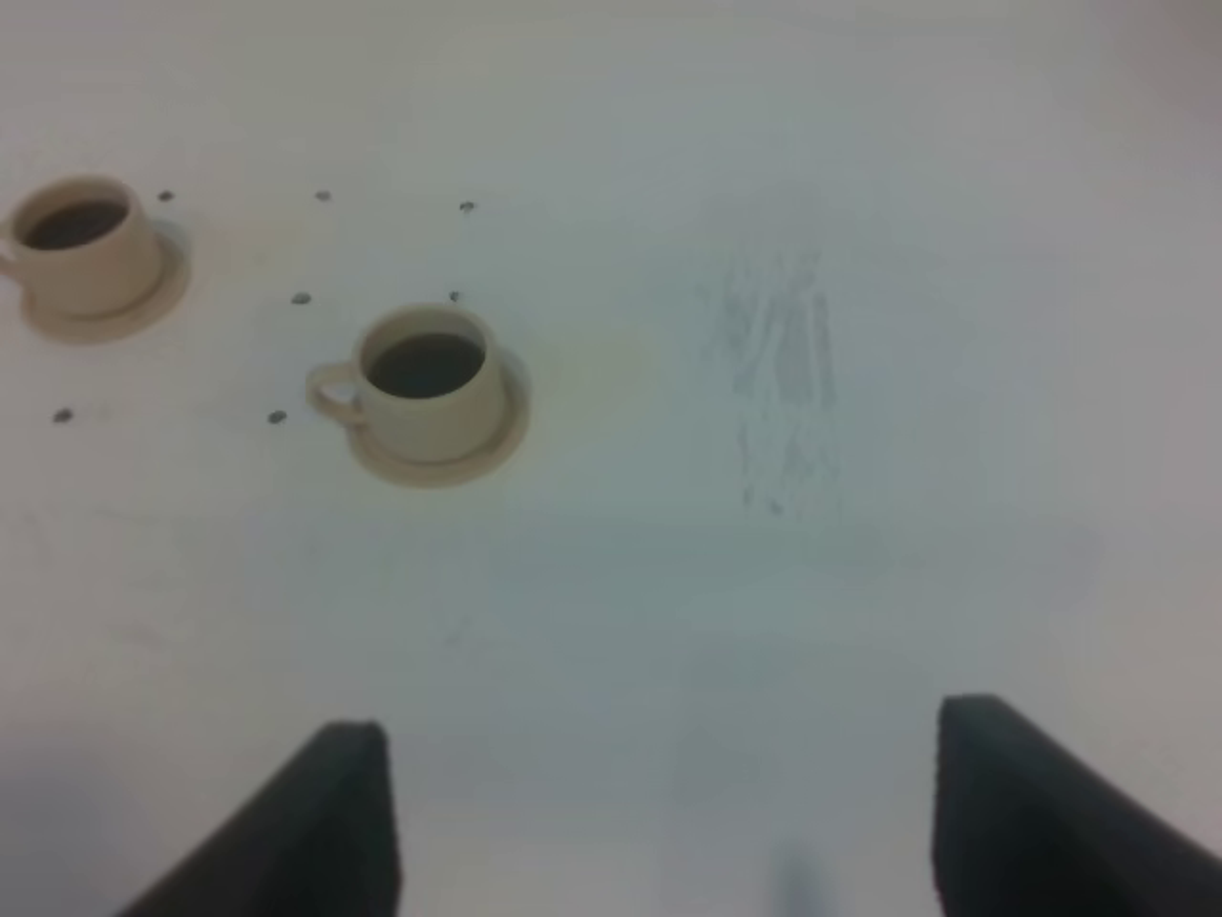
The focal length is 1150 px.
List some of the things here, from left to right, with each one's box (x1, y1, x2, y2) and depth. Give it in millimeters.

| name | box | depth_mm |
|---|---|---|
| beige coffee cup | [0, 176, 164, 319] | 483 |
| beige saucer | [21, 233, 189, 344] | 524 |
| beige coffee cup | [307, 306, 523, 478] | 460 |
| beige saucer | [348, 369, 529, 487] | 454 |

